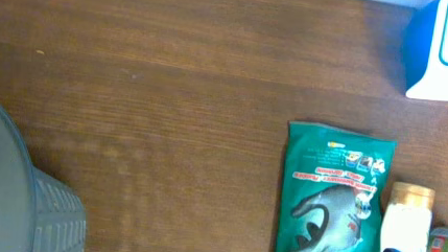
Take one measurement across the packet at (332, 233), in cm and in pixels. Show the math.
True size ~ 12.5 cm
Endpoints: (279, 229), (379, 237)
Apparent size = sqrt((379 - 279)**2 + (237 - 229)**2) = 100 px
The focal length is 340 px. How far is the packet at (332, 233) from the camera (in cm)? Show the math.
Depth = focal length * true size / apparent size = 340 * 12.5 / 100 = 42.5 cm
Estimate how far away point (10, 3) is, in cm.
45.6
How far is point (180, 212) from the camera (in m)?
0.431
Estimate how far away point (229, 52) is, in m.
0.471
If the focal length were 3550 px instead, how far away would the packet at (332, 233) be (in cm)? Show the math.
Depth = focal length * true size / apparent size = 3550 * 12.5 / 100 = 443.8 cm
